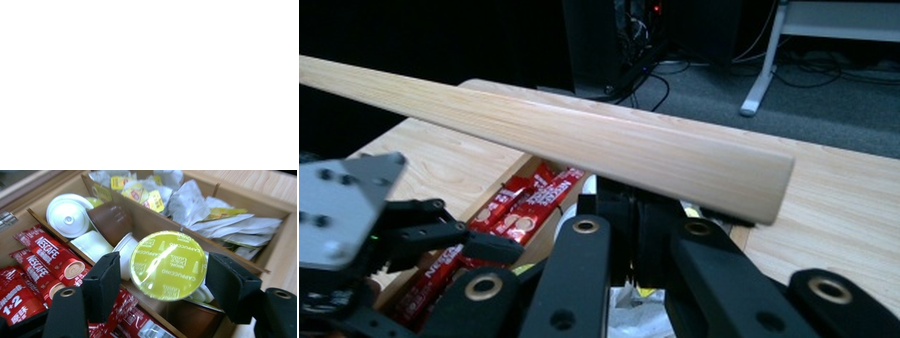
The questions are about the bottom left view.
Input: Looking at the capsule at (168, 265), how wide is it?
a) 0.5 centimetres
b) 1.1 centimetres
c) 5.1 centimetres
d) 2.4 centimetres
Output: c
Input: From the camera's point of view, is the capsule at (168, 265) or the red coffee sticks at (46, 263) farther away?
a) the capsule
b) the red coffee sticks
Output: b
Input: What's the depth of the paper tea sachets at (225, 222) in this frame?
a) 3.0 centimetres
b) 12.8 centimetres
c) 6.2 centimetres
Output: b
